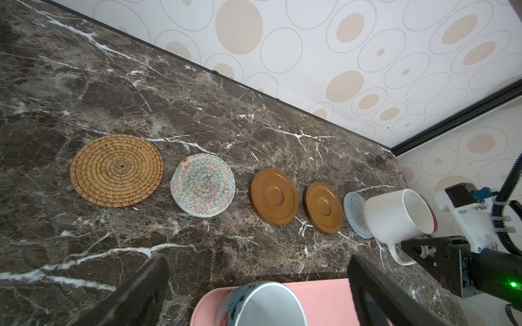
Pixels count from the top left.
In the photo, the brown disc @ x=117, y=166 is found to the left of the gripper.
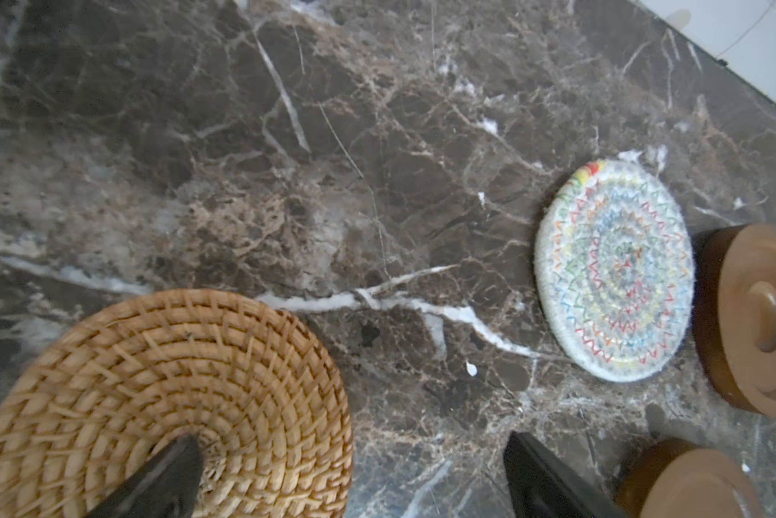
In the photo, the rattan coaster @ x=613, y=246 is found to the right of the gripper.
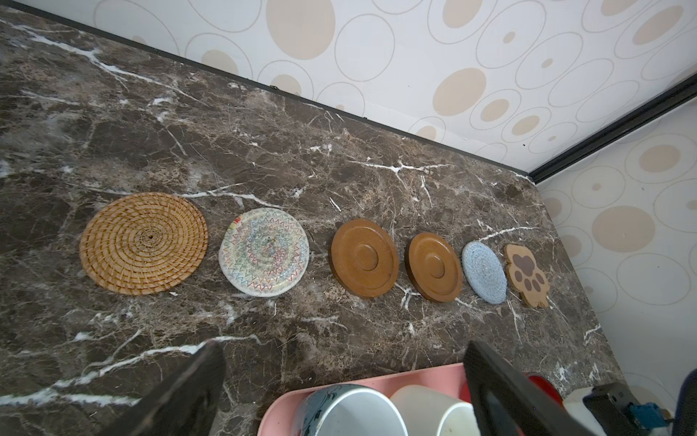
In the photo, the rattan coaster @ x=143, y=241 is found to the left of the gripper.
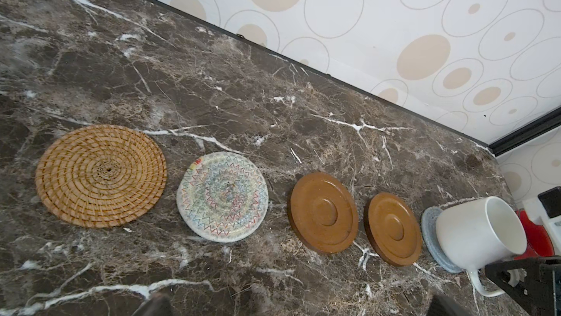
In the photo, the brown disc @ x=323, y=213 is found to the right of the gripper.
